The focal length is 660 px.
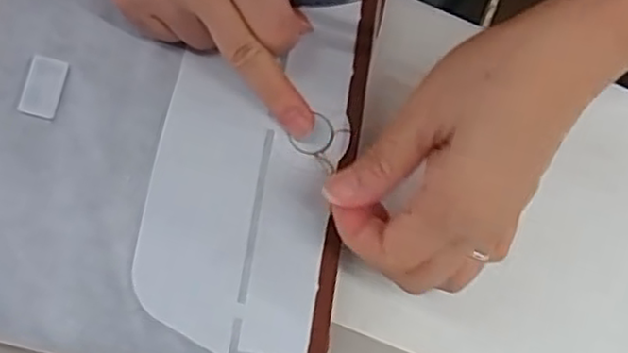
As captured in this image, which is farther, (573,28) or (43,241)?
(43,241)

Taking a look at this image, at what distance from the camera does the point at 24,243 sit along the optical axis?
0.994ft

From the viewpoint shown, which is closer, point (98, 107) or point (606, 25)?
point (606, 25)

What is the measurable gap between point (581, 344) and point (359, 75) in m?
0.174

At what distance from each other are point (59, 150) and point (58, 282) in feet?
0.216

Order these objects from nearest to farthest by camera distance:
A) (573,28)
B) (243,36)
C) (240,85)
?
(573,28)
(243,36)
(240,85)

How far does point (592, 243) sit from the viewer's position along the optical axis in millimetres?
375

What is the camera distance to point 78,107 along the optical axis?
1.070ft

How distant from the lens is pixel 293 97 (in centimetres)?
31.6

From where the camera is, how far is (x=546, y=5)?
0.279m

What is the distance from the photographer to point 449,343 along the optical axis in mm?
352

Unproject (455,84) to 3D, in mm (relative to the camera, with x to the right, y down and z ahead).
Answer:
(55, -38, 278)

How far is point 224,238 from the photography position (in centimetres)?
31.8

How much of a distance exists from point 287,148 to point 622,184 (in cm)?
18.0

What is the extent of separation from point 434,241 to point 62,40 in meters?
0.211

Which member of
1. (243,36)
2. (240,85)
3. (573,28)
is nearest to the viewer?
(573,28)

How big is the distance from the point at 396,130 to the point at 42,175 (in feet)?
0.563

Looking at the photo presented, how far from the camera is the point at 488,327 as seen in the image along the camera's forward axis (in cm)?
35.6

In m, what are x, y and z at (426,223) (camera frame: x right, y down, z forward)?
(0.044, 0.018, 0.286)

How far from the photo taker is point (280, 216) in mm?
324

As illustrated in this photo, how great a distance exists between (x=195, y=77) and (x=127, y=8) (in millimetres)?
51

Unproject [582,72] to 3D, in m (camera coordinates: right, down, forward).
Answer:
(0.103, -0.042, 0.279)

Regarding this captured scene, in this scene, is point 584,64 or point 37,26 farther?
point 37,26
